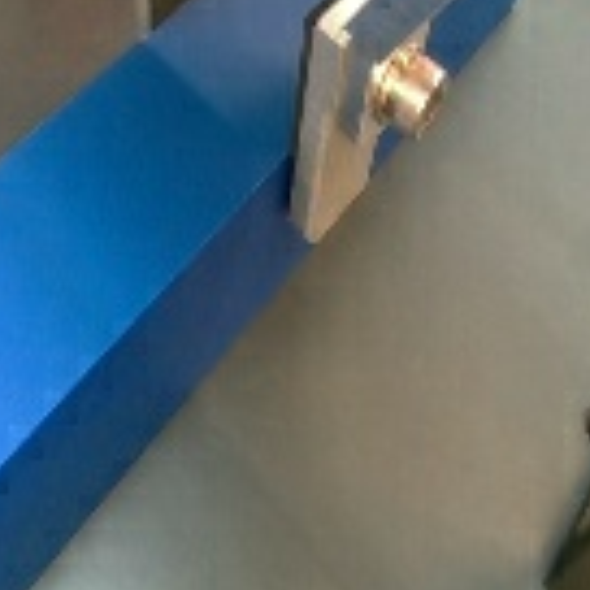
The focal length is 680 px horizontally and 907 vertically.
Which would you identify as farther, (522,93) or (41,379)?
(522,93)

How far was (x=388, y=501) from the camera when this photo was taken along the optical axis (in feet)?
0.460

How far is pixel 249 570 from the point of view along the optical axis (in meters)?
0.130

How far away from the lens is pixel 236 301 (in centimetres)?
15.6

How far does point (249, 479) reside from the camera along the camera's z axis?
13.8cm

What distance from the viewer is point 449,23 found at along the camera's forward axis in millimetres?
192

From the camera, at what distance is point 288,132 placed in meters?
0.148

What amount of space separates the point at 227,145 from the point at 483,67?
9.0 cm

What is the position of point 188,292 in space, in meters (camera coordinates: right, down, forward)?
(-0.022, 0.000, 0.136)

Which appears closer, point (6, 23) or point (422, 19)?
point (422, 19)

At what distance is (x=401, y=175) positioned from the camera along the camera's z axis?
17.8 cm

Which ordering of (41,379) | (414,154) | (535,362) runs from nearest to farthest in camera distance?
(41,379), (535,362), (414,154)

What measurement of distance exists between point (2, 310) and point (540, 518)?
0.357 ft

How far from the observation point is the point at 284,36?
0.161 m

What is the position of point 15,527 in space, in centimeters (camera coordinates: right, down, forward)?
(-5.2, 3.2, 12.2)

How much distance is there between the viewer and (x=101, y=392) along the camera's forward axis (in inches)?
4.94

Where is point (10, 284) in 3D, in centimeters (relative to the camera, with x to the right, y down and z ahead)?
(-5.3, -0.1, 12.2)

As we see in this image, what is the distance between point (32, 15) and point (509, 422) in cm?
15.1

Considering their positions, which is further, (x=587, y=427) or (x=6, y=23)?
(x=6, y=23)

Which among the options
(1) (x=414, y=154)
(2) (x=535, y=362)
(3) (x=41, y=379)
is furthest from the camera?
(1) (x=414, y=154)

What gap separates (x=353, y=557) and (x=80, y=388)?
0.058 meters

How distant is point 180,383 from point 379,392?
0.043 meters

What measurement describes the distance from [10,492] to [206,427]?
0.042 m
